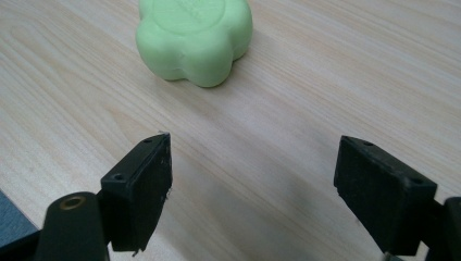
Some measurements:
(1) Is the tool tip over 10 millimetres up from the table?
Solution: yes
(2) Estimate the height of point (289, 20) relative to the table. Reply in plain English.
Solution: Its height is 0 millimetres.
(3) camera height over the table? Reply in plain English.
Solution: It's 128 millimetres up.
